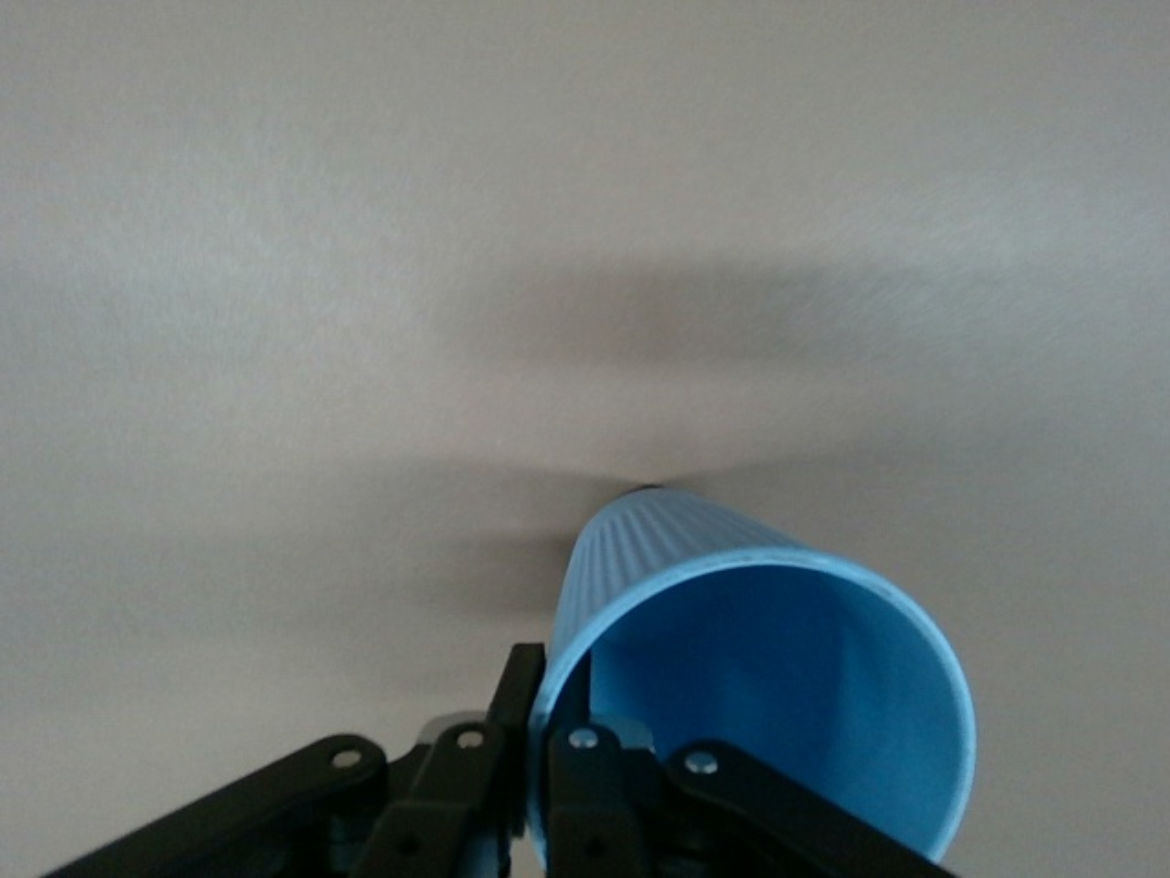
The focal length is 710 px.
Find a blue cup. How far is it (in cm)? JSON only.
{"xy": [750, 639], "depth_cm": 20.7}
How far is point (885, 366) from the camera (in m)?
0.228
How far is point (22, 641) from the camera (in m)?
0.223
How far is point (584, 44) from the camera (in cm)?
20.2
